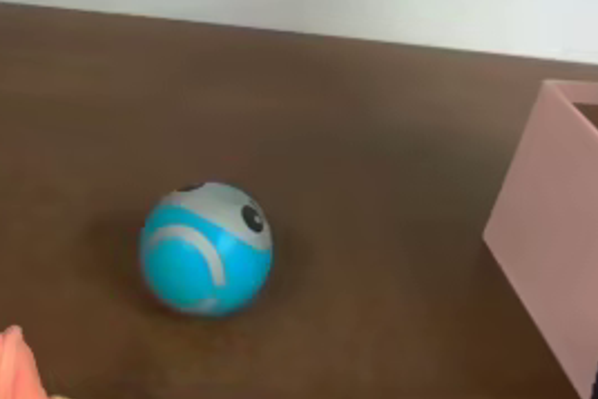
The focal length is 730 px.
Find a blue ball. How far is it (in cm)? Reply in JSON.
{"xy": [204, 248], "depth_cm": 29.7}
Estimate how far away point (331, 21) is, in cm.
63.1
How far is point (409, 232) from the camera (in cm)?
40.6
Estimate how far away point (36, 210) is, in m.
0.380
